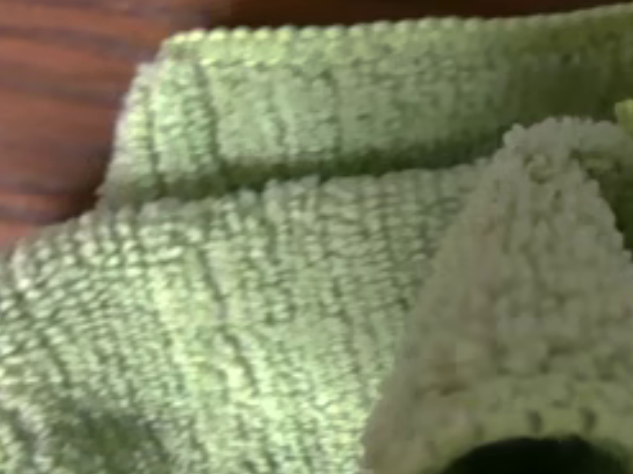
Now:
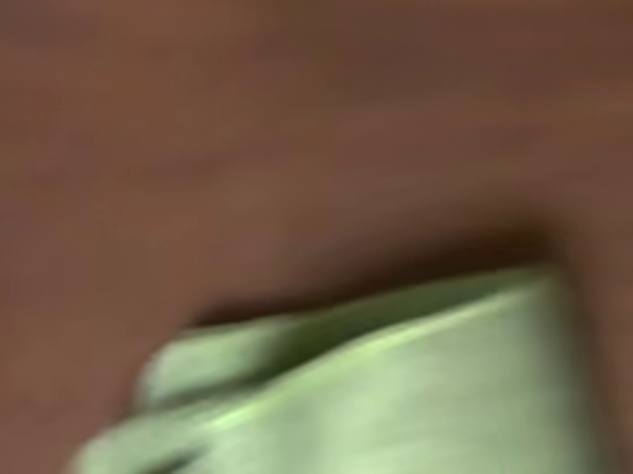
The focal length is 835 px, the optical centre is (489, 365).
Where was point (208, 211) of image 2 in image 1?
out of view
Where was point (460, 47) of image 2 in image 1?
out of view
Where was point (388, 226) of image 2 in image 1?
out of view
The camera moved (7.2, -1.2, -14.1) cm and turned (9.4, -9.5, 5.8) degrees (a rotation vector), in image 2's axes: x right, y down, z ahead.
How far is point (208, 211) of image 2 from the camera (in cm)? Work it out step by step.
Same point in image 1: out of view, so can't triangulate
Estimated depth ≈ 26.4 cm
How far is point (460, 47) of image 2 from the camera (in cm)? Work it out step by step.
Same point in image 1: out of view, so can't triangulate
Estimated depth ≈ 24.9 cm
